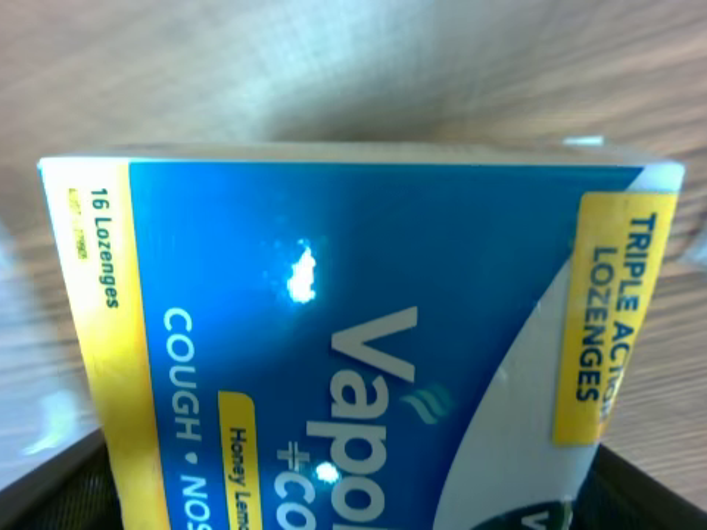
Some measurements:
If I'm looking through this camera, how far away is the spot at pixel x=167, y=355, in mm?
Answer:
approx. 67 millimetres
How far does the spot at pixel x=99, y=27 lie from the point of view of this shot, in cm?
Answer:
approx. 13.9 centimetres
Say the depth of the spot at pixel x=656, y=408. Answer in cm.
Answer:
approx. 17.3 centimetres
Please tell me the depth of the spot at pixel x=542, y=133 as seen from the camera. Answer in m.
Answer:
approx. 0.145 metres
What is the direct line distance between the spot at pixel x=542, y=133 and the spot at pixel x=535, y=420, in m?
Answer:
approx. 0.106 metres
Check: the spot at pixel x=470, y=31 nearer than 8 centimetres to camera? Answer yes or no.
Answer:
no
